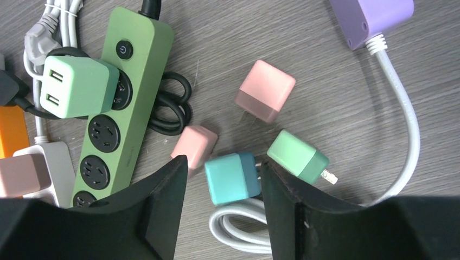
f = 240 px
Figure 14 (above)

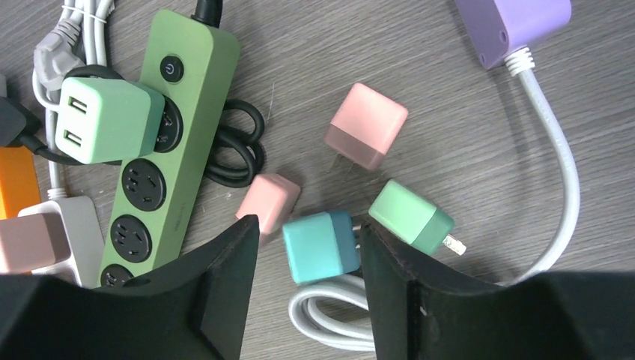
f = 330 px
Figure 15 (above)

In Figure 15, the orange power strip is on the left.
